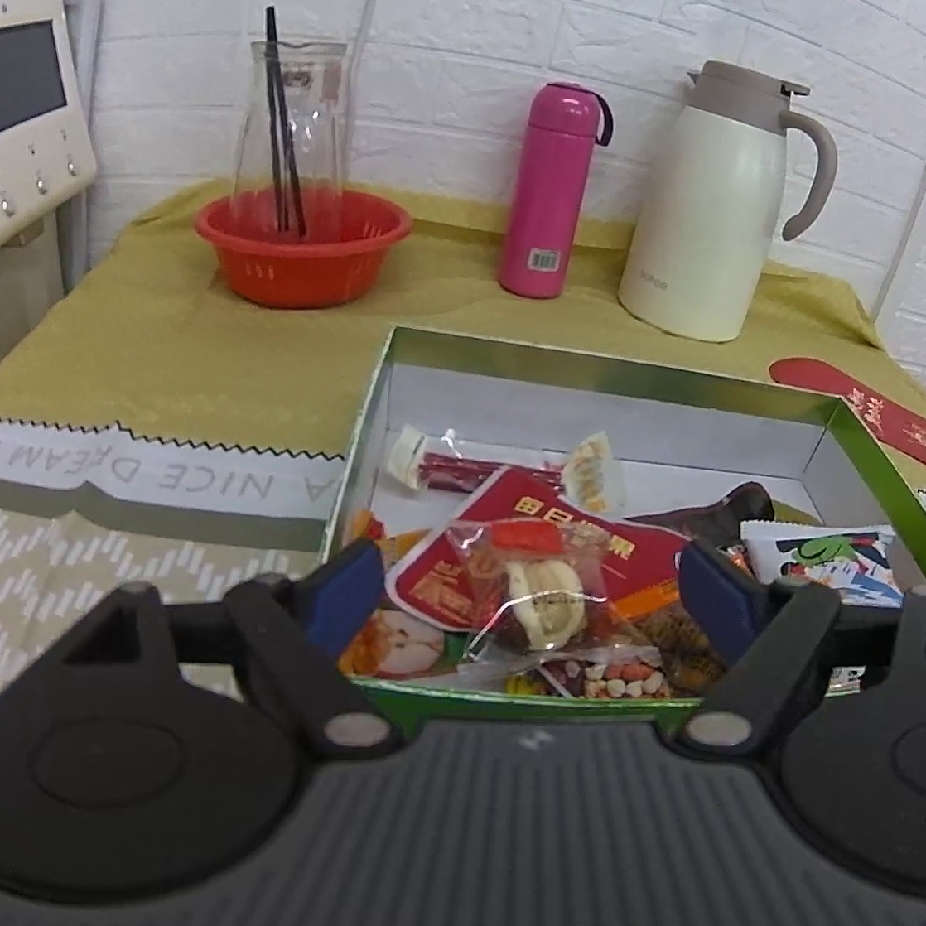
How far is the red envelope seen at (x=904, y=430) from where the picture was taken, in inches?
19.8 in.
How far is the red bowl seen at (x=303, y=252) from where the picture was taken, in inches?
16.0 in.
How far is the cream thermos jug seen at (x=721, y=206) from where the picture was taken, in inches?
20.2 in.
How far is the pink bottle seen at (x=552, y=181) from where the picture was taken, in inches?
20.5 in.
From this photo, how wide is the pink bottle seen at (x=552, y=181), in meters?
0.063 m.
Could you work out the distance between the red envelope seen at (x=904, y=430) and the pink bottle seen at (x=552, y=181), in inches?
15.5 in.
